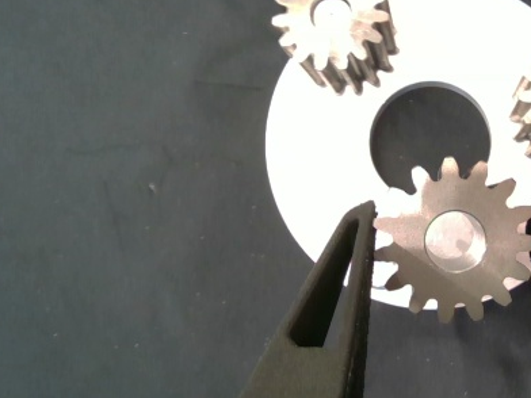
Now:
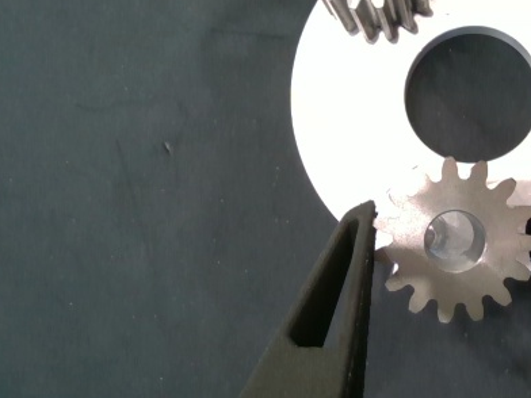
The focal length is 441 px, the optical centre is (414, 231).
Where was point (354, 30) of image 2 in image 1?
[322, 84]
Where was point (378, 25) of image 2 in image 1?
[344, 80]
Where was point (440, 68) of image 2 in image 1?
[402, 117]
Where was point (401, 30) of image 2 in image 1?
[365, 84]
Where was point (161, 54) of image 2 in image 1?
[148, 103]
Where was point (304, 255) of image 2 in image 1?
[278, 287]
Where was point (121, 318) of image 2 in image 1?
[104, 348]
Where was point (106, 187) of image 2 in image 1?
[93, 225]
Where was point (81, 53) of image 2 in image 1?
[73, 102]
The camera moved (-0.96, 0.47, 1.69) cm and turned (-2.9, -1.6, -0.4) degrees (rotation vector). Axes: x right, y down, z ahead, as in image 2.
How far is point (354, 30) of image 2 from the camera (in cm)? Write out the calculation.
In image 1: (322, 84)
Lens distortion: small
Without the rotation = (322, 84) rotated by (2.9, 1.6, 0.4) degrees = (334, 59)
Shift in y = 59 - 30 = 29 px
Pixels from centre = 59 - 231 = -172 px
Depth = (focal length * move down - pixels from centre * move ahead) / shift = (441 * 0.47 - (-172) * 1.69) / 29 = (207.27 - (-290.68)) / 29 = 497.95 / 29 = 17.2 cm
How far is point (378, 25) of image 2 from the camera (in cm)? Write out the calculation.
In image 1: (344, 80)
Lens distortion: small
Without the rotation = (344, 80) rotated by (2.9, 1.6, 0.4) degrees = (357, 55)
Shift in y = 55 - 25 = 30 px
Pixels from centre = 55 - 231 = -176 px
Depth = (focal length * move down - pixels from centre * move ahead) / shift = (441 * 0.47 - (-176) * 1.69) / 30 = (207.27 - (-297.44)) / 30 = 504.71 / 30 = 16.8 cm
